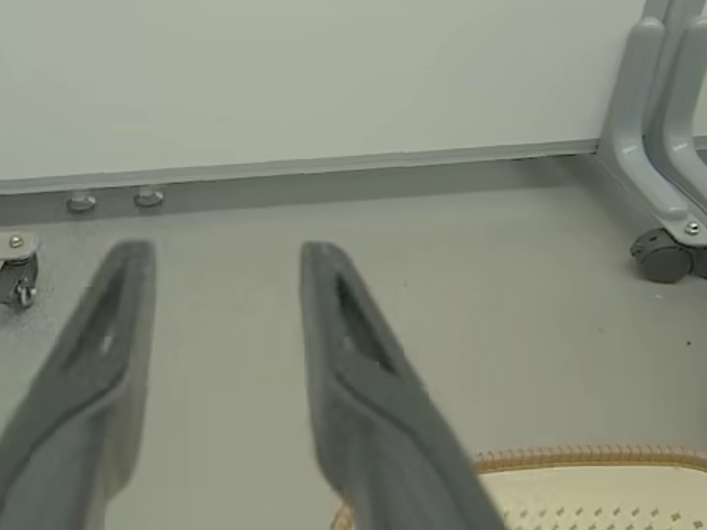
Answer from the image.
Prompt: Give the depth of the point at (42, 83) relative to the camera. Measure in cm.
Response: 78.3 cm

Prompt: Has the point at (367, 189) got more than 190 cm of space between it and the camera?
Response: no

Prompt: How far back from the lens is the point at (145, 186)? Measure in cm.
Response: 93.2 cm

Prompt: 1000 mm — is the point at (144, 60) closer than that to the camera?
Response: yes

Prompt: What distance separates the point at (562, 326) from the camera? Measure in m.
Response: 0.856 m

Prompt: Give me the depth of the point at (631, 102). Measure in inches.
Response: 38.6 in

